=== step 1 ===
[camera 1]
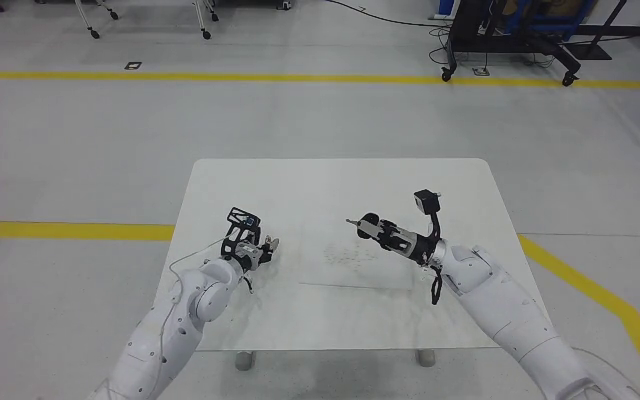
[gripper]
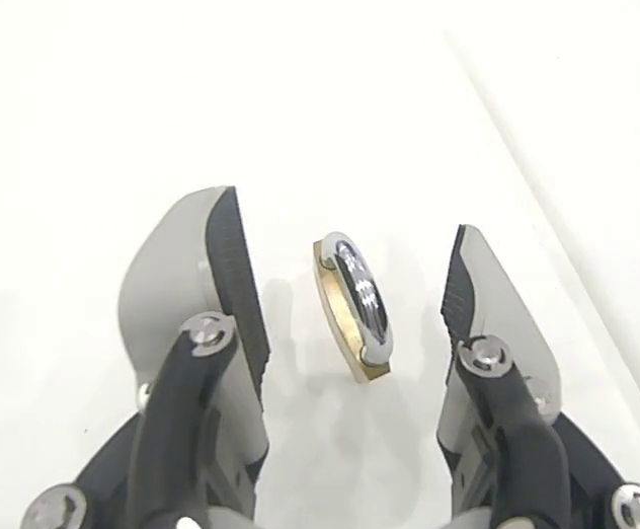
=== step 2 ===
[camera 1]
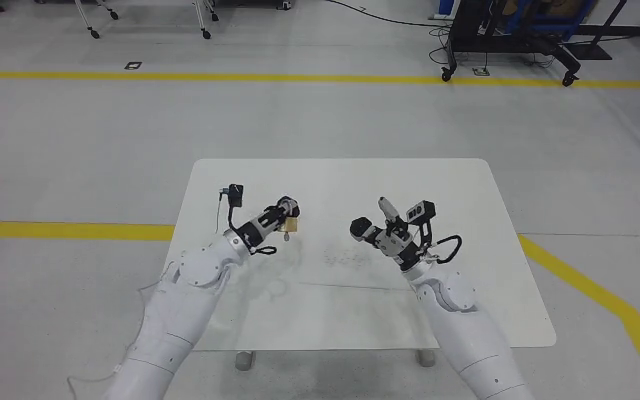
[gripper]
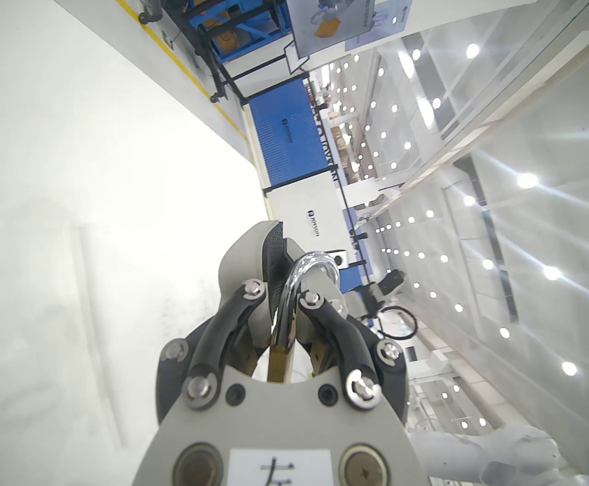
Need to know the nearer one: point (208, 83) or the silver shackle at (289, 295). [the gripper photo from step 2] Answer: silver shackle at (289, 295)
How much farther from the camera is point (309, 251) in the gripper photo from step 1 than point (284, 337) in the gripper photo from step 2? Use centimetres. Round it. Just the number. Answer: 8
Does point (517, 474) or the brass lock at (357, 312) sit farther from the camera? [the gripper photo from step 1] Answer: brass lock at (357, 312)
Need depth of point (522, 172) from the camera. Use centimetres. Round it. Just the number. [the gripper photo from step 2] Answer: 316
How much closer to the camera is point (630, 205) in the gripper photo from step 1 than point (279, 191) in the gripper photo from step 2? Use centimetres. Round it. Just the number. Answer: 314
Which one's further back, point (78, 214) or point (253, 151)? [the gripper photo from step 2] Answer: point (253, 151)
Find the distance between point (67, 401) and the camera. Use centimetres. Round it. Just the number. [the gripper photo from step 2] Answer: 14
